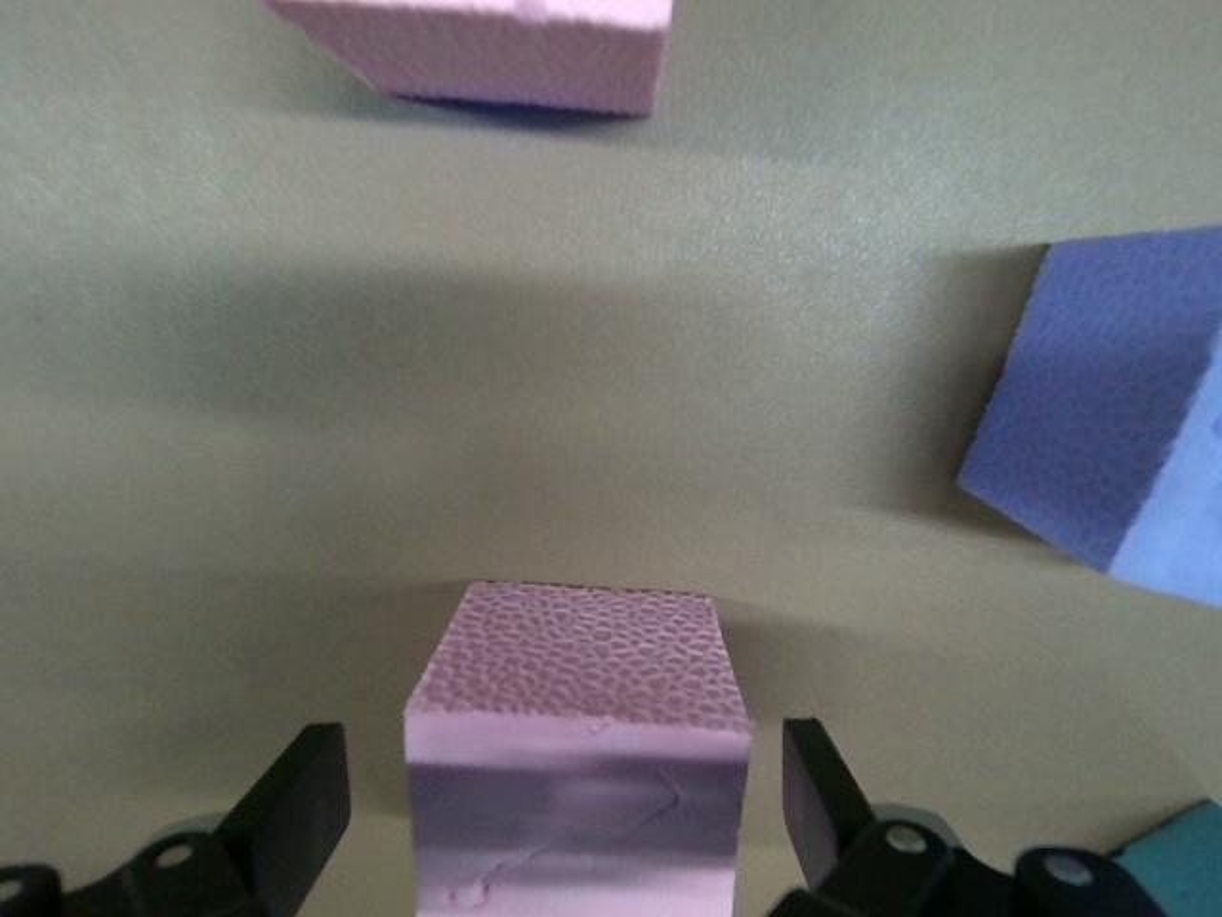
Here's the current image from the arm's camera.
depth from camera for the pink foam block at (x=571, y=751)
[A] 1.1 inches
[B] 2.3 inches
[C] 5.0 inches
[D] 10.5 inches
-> [C]
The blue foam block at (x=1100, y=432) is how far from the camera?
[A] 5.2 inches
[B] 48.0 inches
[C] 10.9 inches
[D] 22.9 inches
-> [A]
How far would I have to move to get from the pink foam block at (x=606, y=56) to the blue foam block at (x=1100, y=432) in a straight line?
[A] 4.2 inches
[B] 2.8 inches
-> [A]
